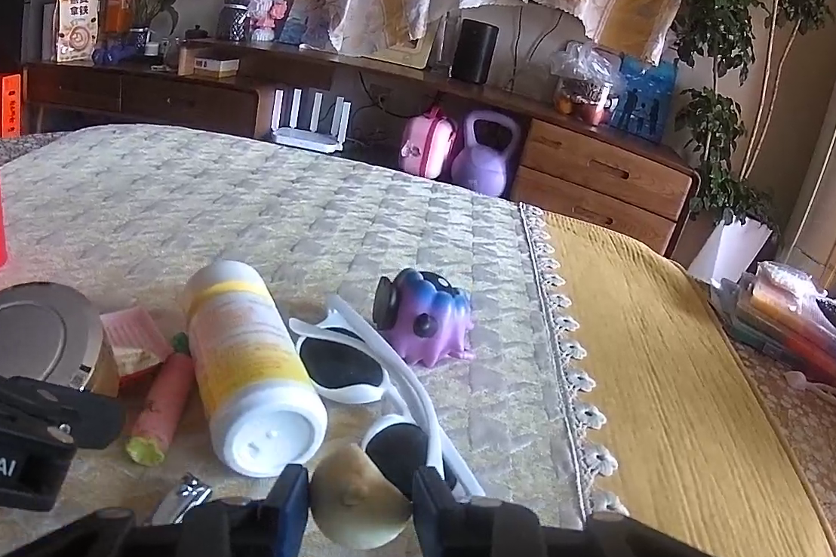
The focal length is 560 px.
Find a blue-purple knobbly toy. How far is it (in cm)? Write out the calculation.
Position in the image: (422, 317)
Edges: (372, 316), (473, 319)
Apparent size = √((473 − 372)² + (319 − 316)²) = 101 px
Physical size ≈ 5.2 cm
Distance = focal length × physical size / apparent size = 560 × 5.2 / 101 = 28.8 cm
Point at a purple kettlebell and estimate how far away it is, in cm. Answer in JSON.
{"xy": [481, 170], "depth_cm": 154.7}
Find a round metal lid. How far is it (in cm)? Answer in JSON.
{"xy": [41, 330], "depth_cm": 17.1}
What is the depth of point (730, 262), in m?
1.42
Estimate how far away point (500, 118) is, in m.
1.51
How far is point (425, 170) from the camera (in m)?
1.61
